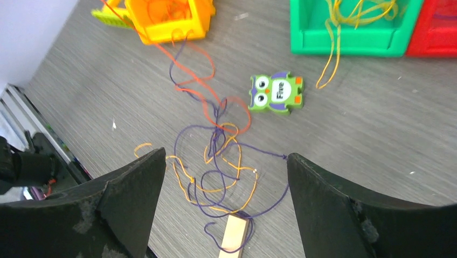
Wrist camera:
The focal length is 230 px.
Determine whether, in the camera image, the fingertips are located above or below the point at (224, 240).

above

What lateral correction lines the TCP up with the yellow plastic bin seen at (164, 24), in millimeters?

left: 102 mm

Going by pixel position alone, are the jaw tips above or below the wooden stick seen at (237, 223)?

above

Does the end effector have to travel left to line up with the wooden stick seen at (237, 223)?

no

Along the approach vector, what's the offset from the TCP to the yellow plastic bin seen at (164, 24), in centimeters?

28 cm

